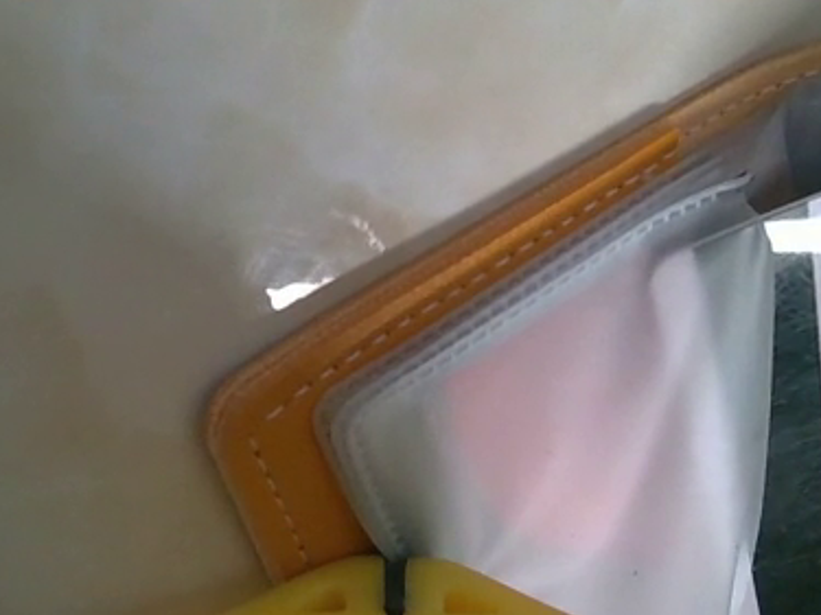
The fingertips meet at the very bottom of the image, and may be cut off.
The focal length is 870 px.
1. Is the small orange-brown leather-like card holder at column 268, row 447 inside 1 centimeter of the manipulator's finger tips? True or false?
false
